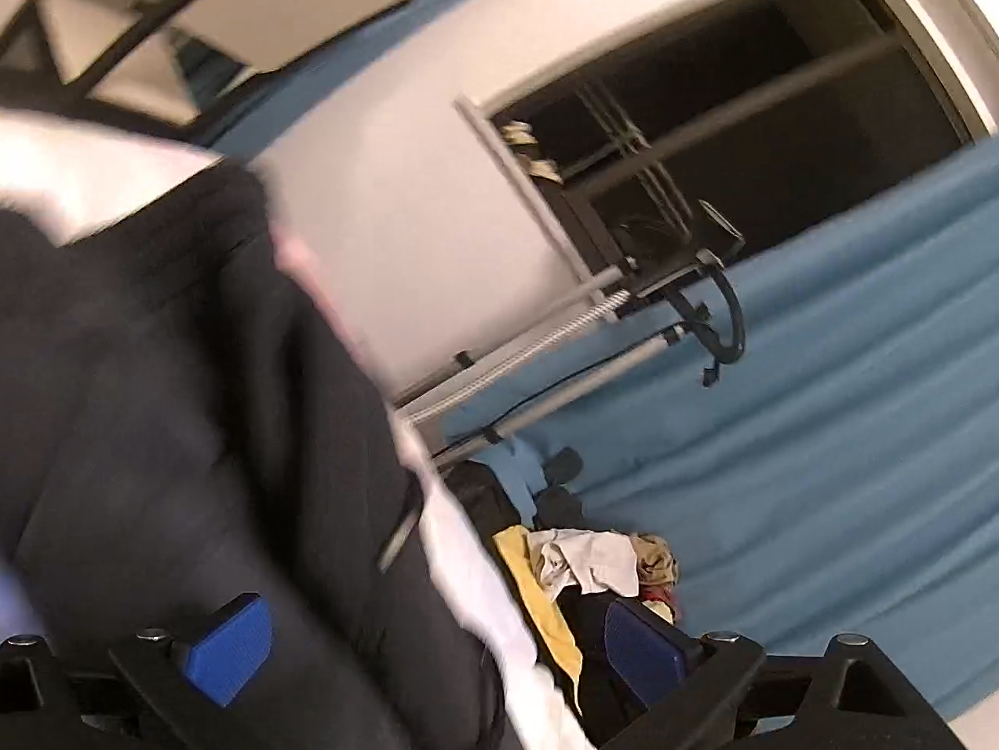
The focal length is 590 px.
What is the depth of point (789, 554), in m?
1.360
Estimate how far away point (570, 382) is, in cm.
111.1
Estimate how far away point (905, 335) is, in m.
1.100
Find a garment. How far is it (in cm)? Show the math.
Location: (594, 561)
Endpoints: (582, 531), (584, 592)
Apparent span = √((584 - 582)² + (592 - 531)²) = 61 px
Real span ≈ 12.4 cm
Distance from the camera = focal length × real span / apparent span = 590 × 12.4 / 61 = 119.9 cm
